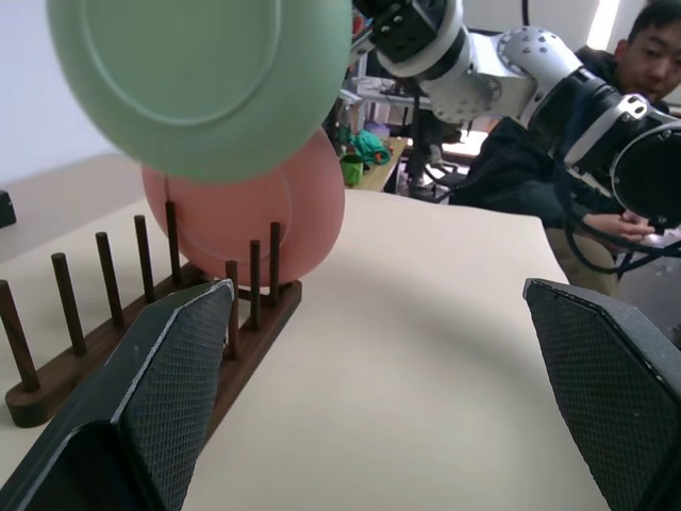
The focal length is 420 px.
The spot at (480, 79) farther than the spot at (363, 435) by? 6.2 cm
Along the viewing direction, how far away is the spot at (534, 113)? 32.8 cm
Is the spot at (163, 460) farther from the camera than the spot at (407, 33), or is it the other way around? The spot at (407, 33)
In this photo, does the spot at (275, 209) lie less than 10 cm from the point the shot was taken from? No
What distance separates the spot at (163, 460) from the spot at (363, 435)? 21.7 cm
